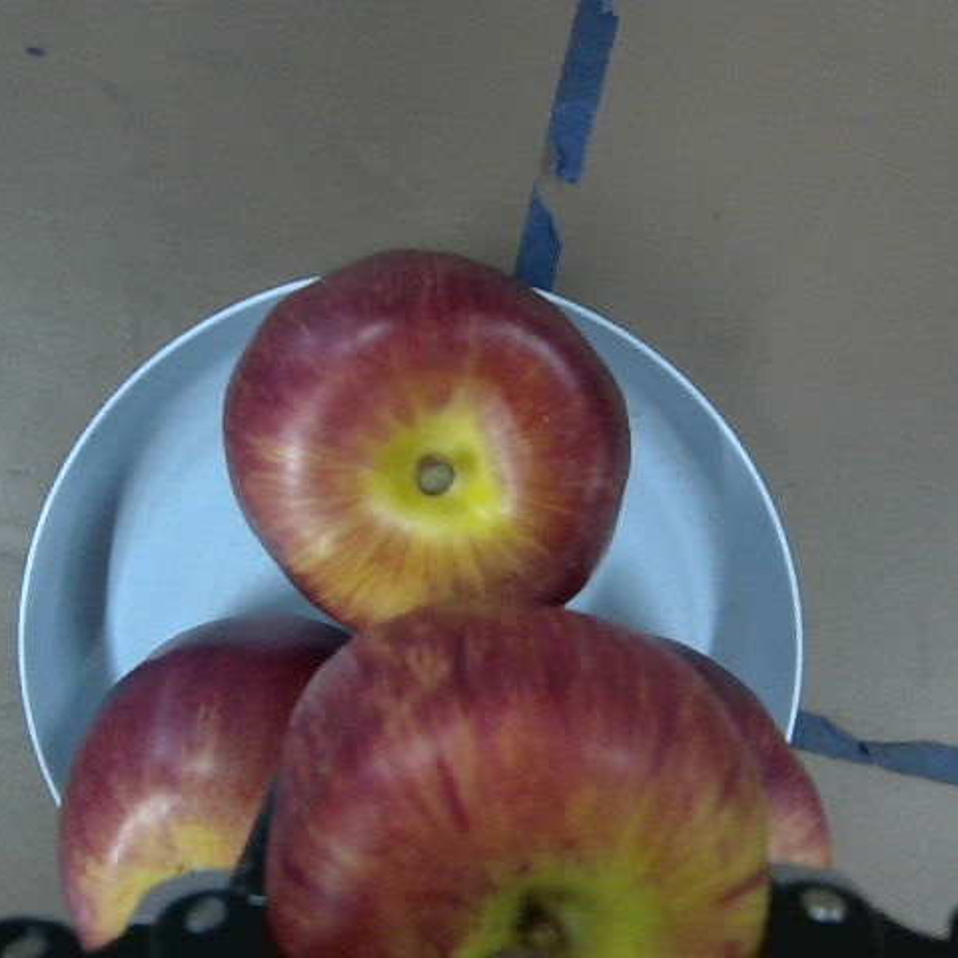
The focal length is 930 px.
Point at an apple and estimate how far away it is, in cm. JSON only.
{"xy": [517, 799], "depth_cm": 10.5}
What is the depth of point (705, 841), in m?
0.106
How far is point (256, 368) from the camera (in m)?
0.164
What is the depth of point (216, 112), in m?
0.220
